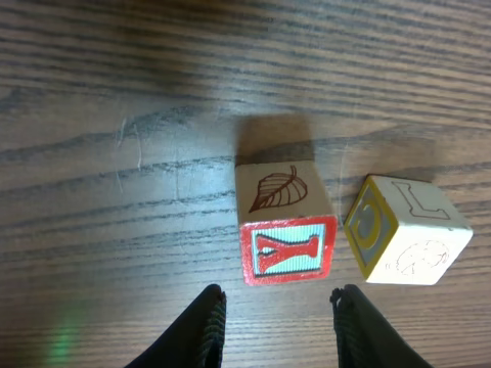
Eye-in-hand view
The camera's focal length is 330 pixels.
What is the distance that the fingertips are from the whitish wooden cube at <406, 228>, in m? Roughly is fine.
around 0.05 meters
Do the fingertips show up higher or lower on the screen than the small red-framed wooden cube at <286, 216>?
lower
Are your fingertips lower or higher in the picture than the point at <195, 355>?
higher
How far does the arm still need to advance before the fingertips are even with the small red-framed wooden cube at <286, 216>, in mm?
around 13 millimeters
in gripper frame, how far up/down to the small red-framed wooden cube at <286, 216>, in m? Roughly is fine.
up by 0.02 meters
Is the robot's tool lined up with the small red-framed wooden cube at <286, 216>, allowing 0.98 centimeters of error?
no
